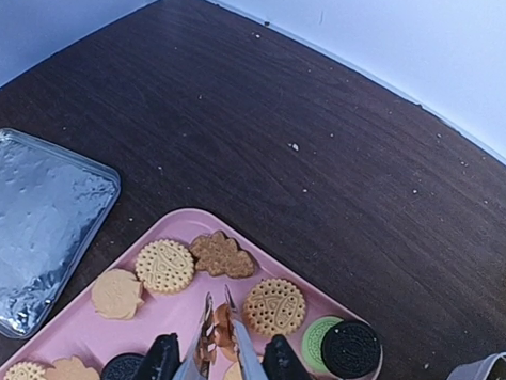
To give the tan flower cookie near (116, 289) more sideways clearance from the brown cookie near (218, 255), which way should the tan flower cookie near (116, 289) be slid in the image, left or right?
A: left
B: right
A
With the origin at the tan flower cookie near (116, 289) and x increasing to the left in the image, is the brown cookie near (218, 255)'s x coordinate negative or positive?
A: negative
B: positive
A
